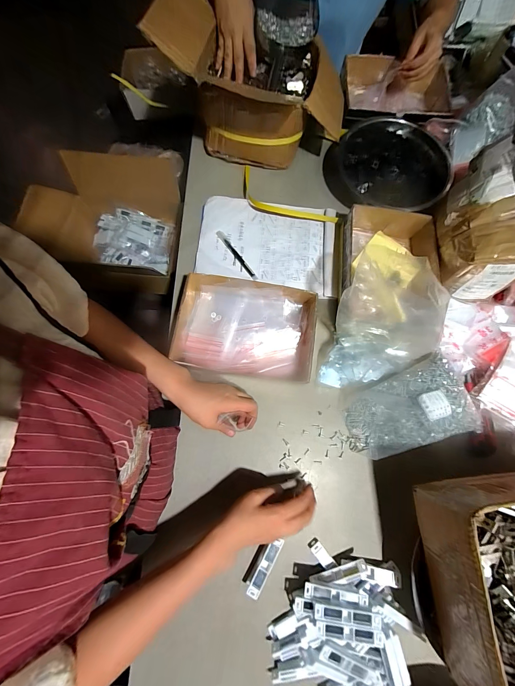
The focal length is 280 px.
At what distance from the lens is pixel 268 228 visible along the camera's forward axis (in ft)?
1.994

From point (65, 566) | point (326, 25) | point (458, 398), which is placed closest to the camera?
point (65, 566)

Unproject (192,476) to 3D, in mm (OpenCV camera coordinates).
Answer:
(-117, 239, 493)

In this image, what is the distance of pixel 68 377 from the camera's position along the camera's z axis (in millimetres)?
243

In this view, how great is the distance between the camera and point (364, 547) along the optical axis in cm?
47.9

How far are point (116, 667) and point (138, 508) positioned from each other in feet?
0.530

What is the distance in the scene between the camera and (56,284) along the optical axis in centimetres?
29.6

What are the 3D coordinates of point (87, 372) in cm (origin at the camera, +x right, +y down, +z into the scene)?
(-16.1, 2.8, 26.1)

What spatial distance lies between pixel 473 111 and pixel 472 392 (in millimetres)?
577

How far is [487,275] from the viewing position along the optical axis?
19.45 inches

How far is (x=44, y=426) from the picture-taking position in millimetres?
210

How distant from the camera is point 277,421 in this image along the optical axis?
20.72 inches

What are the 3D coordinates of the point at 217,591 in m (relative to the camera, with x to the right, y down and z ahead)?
(-0.070, 0.438, 0.485)

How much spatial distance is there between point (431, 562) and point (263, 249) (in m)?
0.612

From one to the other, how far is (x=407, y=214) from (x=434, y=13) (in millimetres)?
574

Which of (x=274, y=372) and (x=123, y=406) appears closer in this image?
(x=123, y=406)

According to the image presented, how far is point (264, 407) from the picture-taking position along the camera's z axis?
0.533 meters

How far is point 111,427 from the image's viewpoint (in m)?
0.282

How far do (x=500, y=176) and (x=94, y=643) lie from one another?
0.856 meters

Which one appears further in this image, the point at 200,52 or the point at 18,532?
the point at 200,52

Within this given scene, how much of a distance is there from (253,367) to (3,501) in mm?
375

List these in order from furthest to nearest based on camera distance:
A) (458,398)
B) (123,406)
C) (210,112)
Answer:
(210,112), (458,398), (123,406)

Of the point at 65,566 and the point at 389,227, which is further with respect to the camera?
the point at 389,227
